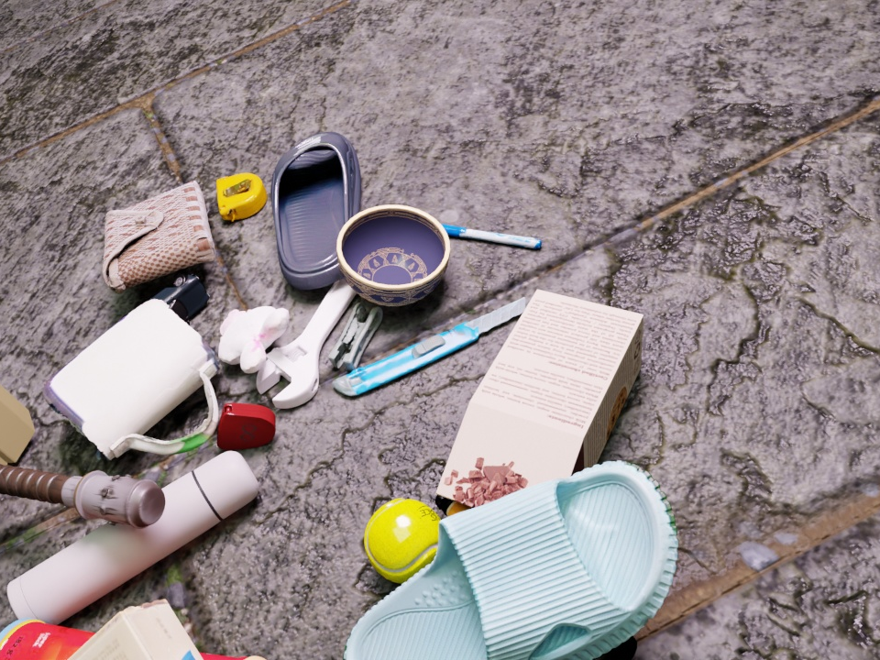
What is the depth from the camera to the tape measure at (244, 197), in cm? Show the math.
Opposite edges: (216, 197), (267, 197)
Real size across the line of sight ≈ 6.1 cm
Size in pixels = 267 − 216 = 51 px
Focal length ≈ 840 px
Depth = focal length × real size / size in pixels = 840 × 6.1 / 51 = 100.5 cm
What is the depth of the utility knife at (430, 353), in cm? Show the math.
Opposite edges: (336, 391), (524, 309)
Real size across the line of sight ≈ 19.9 cm
Size in pixels = √((524 − 336)² + (391 − 309)²) = 205 px
Depth = focal length × real size / size in pixels = 840 × 19.9 / 205 = 81.5 cm
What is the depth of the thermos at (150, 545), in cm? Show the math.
Opposite edges: (15, 614), (250, 467)
Real size across the line of sight ≈ 24.2 cm
Size in pixels = √((250 − 15)² + (614 − 467)²) = 277 px
Depth = focal length × real size / size in pixels = 840 × 24.2 / 277 = 73.4 cm
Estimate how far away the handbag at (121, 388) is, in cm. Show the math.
Opposite edges: (88, 440), (203, 340)
Real size across the line of sight ≈ 14.8 cm
Size in pixels = √((203 − 88)² + (440 − 340)²) = 152 px
Depth = focal length × real size / size in pixels = 840 × 14.8 / 152 = 81.8 cm
